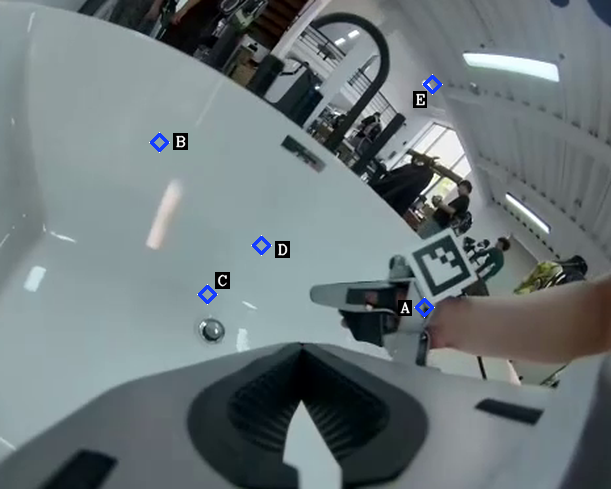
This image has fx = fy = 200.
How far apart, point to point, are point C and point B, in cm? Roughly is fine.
33cm
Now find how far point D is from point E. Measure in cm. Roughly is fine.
369cm
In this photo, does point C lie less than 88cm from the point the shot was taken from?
yes
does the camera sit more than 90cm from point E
yes
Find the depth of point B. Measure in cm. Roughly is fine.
29cm
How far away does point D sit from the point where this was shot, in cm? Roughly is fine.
44cm
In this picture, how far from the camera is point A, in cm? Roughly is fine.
22cm
